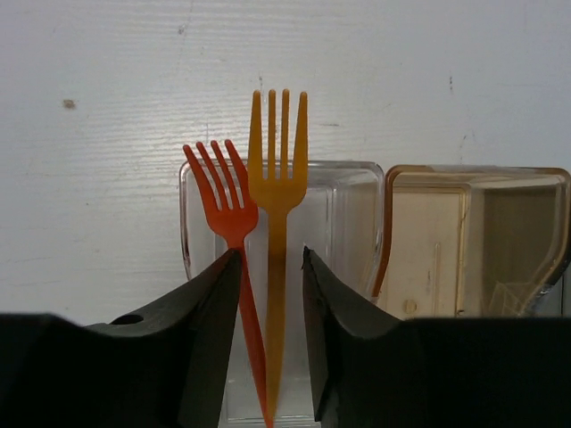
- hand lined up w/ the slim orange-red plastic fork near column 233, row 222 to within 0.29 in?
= No
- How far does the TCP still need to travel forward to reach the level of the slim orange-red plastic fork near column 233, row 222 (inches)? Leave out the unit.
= 0.7
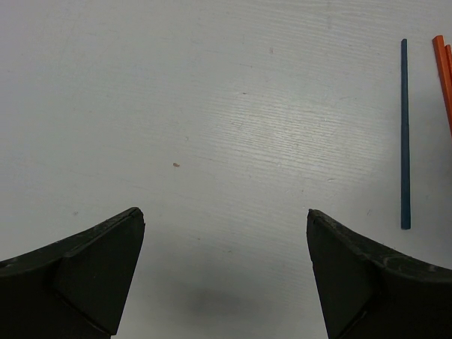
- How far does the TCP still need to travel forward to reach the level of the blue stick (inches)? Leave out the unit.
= 5.7
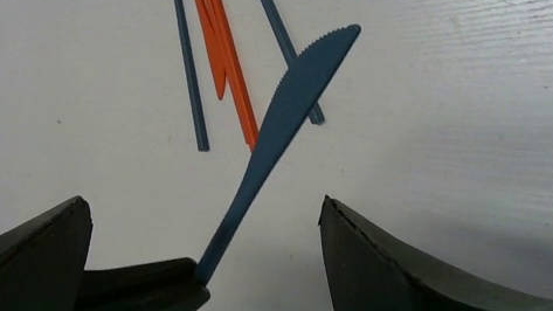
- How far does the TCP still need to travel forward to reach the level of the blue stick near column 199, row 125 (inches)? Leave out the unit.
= 6.3
